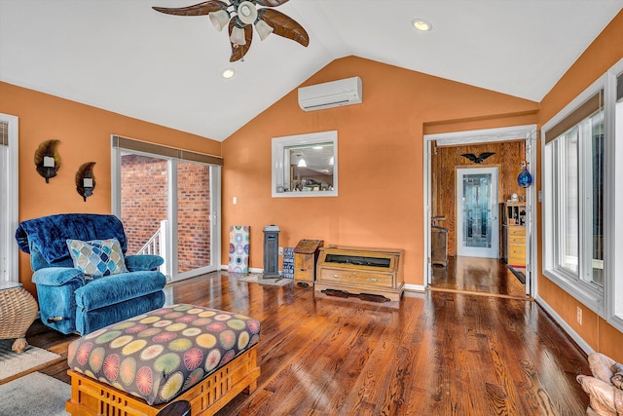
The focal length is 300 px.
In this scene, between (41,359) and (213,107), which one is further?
(213,107)

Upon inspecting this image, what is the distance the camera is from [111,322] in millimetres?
2699

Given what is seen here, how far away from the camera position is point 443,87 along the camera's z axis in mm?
3943

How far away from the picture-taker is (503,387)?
1922 mm

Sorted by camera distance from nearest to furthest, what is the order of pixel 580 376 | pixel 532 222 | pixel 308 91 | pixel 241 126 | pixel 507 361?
1. pixel 580 376
2. pixel 507 361
3. pixel 532 222
4. pixel 308 91
5. pixel 241 126

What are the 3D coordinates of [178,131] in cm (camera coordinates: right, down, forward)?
(-208, -120, 475)

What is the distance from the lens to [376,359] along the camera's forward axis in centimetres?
228

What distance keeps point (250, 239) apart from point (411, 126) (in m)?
3.17

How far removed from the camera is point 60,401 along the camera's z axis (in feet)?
5.89

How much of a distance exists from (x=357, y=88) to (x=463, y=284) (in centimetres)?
320

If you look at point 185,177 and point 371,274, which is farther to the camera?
point 185,177

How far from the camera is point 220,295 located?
3924 millimetres

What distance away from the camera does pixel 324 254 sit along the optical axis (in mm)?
4238

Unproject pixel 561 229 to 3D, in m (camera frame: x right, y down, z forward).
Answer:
(2.56, 0.22, 3.12)

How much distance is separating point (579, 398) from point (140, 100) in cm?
496

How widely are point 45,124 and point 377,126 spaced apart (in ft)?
12.9

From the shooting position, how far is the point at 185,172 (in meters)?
5.05

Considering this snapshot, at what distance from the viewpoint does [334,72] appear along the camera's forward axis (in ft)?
15.2

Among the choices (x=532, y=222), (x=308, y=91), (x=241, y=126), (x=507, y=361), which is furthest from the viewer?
(x=241, y=126)

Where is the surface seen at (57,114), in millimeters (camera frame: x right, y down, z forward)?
(-2783, -1026, 3340)

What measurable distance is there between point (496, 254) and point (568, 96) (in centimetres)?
491

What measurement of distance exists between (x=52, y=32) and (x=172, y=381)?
308cm
